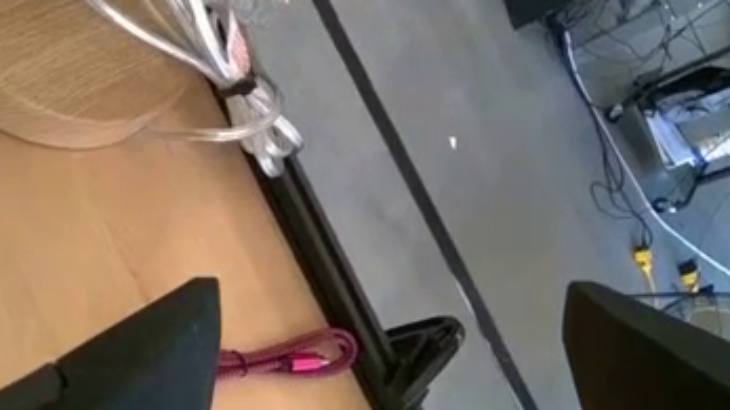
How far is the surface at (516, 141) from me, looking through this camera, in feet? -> Depth: 8 feet.
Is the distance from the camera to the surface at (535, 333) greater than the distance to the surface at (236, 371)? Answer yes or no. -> Yes
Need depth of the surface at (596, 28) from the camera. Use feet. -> Roughly 10 feet.
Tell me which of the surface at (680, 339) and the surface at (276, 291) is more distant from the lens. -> The surface at (276, 291), by depth.
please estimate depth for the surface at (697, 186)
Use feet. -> Approximately 11 feet.
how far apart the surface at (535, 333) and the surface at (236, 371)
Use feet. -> Approximately 6 feet.
